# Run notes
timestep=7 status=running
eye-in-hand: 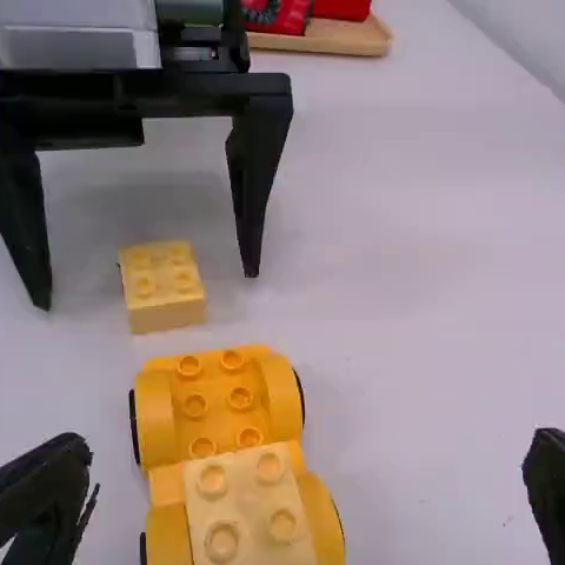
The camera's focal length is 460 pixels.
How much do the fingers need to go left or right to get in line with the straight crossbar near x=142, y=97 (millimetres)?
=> left: 63
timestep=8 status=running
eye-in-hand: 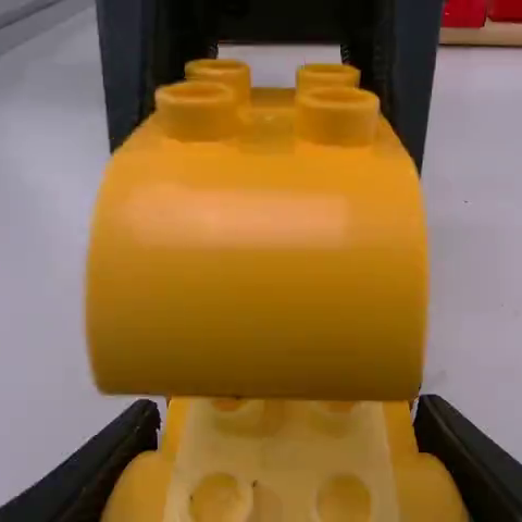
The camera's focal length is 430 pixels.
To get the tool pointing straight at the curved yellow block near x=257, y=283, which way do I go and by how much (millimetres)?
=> left: 4, up: 54
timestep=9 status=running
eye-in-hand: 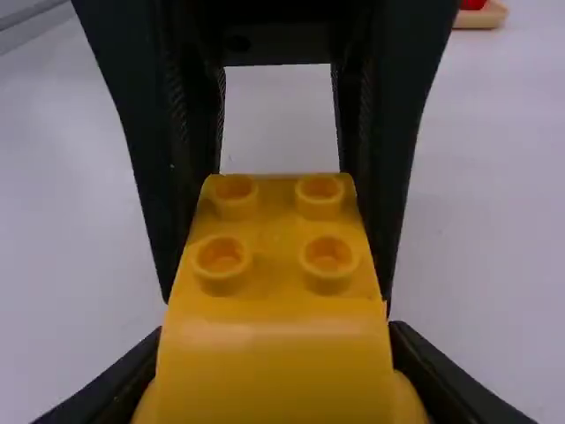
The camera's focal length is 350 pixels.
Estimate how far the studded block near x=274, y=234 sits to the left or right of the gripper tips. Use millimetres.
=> left: 2
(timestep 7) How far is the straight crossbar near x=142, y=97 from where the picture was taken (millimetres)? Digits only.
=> 172
